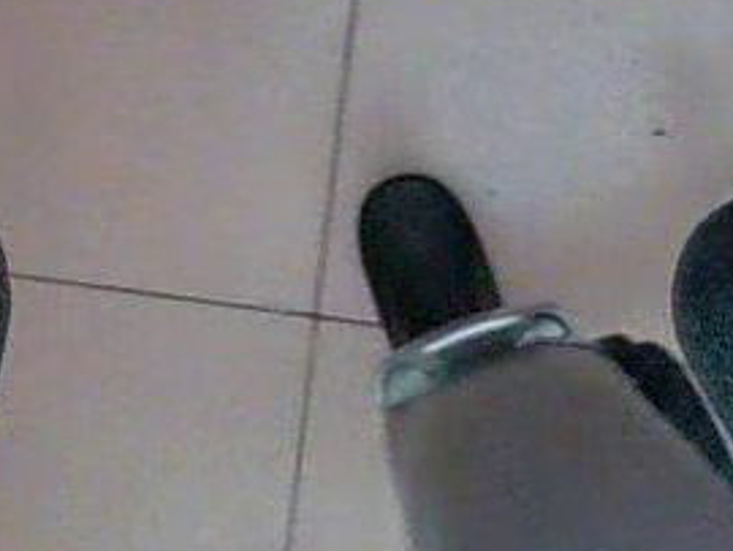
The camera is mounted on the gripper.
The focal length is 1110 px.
distance from camera to pixel (522, 234)? (Unit: centimeters) Round it.
Answer: 67 centimetres
What's the distance to pixel (701, 4) from the camera position? (Unit: centimeters) Round it.
Answer: 64 centimetres
Quick one: depth of pixel (449, 139)? (Unit: centimeters) Round it.
Answer: 66 centimetres
Is pixel (674, 23) less than 90 centimetres from the camera? Return a boolean.
Answer: true
